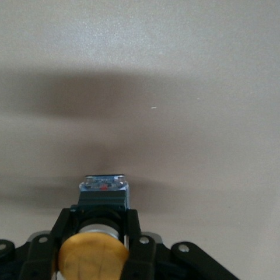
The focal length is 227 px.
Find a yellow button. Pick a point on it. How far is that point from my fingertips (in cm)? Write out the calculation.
Where the fingertips would meet: pixel (101, 223), depth ~ 16.4 cm
Yellow button: pixel (93, 255), depth ~ 10.9 cm
Ahead = object depth - fingertip depth = 10.9 - 16.4 = -5.5 cm
Right of the fingertips ~ 0.0 cm
Down from the fingertips ~ -0.4 cm
Distance = sqrt(ahead**2 + right**2 + down**2) = sqrt((-5.5)**2 + 0.0**2 + (-0.4)**2) = 5.5 cm
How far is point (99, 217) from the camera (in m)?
0.137
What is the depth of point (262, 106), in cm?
17.1
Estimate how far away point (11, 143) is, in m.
0.174
